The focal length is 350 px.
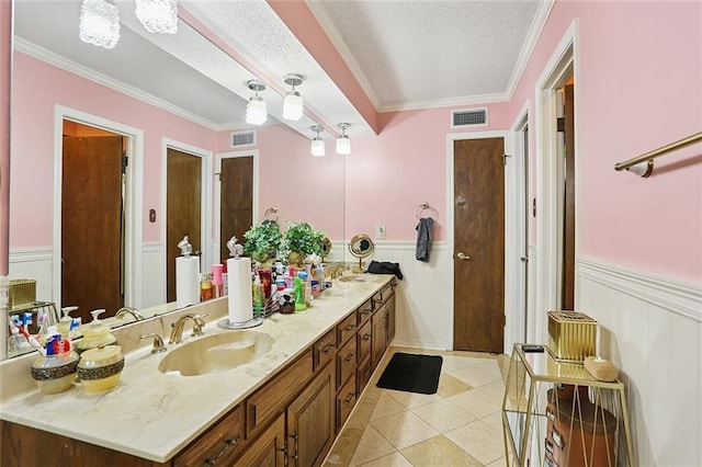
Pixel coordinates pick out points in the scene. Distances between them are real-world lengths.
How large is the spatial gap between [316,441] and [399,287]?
7.29ft

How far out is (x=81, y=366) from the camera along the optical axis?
3.21ft

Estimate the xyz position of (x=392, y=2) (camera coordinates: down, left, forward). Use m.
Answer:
(-1.33, -0.24, 1.99)

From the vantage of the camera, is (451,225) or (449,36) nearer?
(449,36)

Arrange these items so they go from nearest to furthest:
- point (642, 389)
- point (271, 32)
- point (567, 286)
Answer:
point (642, 389) < point (271, 32) < point (567, 286)

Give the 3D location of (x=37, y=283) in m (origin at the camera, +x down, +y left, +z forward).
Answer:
(0.16, 1.01, 1.11)

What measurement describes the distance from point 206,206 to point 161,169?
350 millimetres

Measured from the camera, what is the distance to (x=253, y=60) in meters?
2.02

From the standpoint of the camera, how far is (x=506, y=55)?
2615 millimetres

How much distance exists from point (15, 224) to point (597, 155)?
6.65 feet

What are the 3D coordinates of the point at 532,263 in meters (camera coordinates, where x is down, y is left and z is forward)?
(0.22, -1.31, 2.50)

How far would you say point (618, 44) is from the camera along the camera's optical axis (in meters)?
1.19

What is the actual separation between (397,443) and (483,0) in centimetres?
262

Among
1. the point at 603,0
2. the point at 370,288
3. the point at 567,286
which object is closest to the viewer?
the point at 603,0

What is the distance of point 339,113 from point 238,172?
4.25 feet

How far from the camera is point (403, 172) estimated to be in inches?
143

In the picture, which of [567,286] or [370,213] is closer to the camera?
[567,286]

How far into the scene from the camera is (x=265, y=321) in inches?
70.3

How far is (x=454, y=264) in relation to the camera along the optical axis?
11.6 ft

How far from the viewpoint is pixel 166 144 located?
1.58 metres

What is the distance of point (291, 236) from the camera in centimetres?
270

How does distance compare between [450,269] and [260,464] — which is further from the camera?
[450,269]

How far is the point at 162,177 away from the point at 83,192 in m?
0.35
